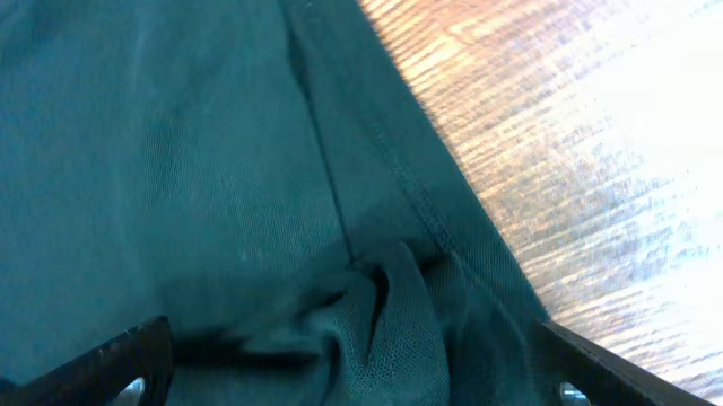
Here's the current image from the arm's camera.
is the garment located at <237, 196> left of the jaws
yes
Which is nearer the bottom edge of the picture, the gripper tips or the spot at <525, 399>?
the spot at <525, 399>
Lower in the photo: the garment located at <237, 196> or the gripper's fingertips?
the gripper's fingertips
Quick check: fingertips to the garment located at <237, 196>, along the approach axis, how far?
approx. 6.3 cm
